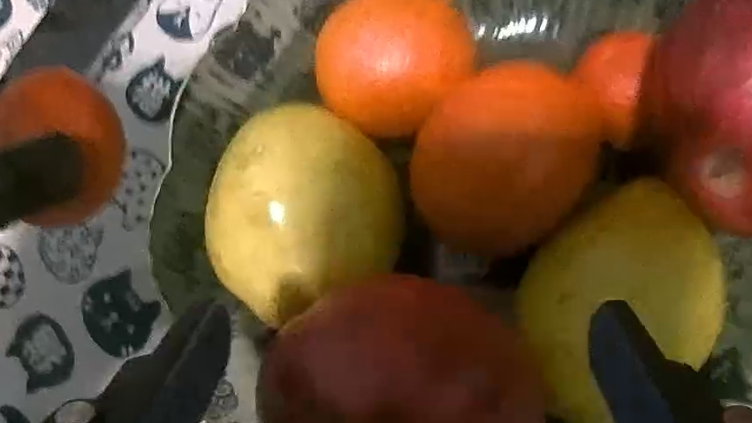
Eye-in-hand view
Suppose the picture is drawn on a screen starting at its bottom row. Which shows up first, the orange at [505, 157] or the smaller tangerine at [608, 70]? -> the orange
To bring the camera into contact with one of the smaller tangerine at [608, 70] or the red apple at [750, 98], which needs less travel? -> the red apple
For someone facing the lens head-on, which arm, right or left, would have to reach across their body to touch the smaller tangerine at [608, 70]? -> right
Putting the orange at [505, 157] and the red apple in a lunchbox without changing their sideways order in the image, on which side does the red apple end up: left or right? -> right
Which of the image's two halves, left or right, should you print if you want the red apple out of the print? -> left
